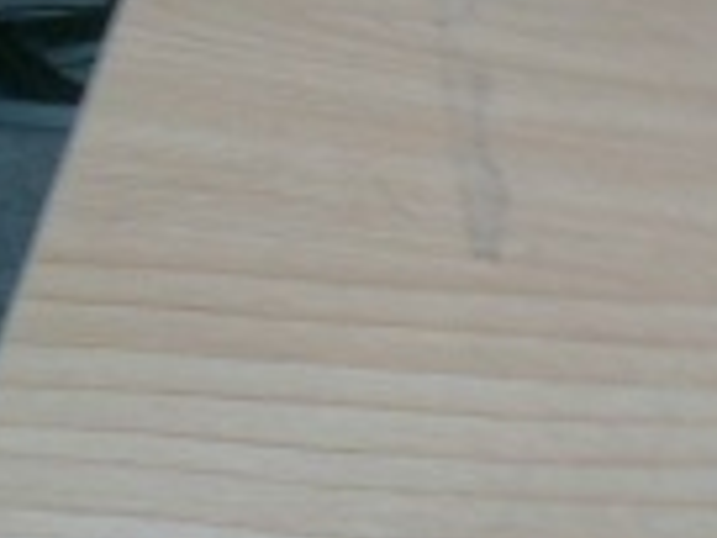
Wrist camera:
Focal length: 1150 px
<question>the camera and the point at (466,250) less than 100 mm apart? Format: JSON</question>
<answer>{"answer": false}</answer>
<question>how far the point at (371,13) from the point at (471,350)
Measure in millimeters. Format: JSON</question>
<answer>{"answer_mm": 122}</answer>
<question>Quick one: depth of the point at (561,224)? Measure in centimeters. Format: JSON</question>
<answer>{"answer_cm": 22.0}</answer>
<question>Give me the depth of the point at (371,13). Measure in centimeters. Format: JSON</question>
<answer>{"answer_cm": 28.4}</answer>
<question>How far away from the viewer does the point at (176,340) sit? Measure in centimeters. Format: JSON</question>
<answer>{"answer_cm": 18.4}</answer>
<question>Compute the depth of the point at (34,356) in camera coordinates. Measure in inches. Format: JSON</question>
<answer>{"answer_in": 7.0}</answer>
